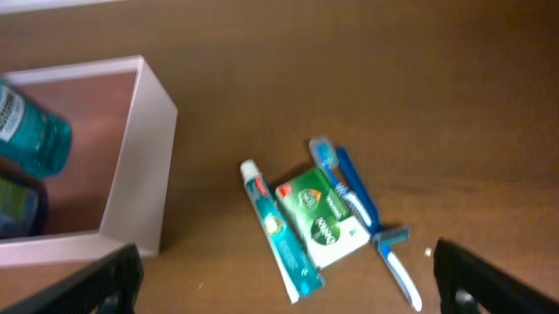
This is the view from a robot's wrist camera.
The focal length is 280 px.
The way the toothpaste tube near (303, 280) must go, vertically in the frame, to land at the green packet is up.
To avoid the toothpaste tube, the gripper should sidestep left.
The green packet is, relative to the gripper in this image, on the right.
